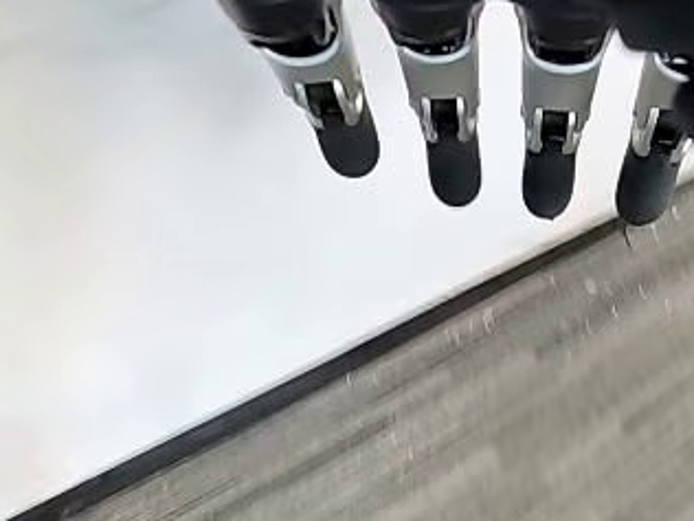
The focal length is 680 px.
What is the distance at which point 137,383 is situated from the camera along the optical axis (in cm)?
45.3

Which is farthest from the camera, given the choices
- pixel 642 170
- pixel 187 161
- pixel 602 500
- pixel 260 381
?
pixel 602 500

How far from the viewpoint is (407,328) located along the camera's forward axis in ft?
2.057

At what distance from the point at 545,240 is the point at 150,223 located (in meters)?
0.299

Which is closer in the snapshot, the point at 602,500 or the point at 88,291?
the point at 88,291

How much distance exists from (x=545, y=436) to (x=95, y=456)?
0.378m

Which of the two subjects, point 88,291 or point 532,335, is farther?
point 532,335

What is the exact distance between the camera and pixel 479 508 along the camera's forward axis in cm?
58.8

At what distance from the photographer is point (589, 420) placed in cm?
63.7

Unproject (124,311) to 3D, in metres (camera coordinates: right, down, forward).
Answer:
(-0.117, 0.030, 0.405)

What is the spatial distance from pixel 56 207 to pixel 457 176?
0.230m

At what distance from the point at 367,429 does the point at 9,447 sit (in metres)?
0.261

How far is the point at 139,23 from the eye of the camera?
326 millimetres

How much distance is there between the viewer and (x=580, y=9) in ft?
0.281

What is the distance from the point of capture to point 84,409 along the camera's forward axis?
450mm

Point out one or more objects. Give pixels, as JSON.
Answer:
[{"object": "white wall", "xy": [3, 247]}]

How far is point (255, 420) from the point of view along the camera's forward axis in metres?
0.579

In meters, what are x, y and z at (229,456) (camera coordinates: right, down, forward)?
(-0.094, 0.159, 0.569)
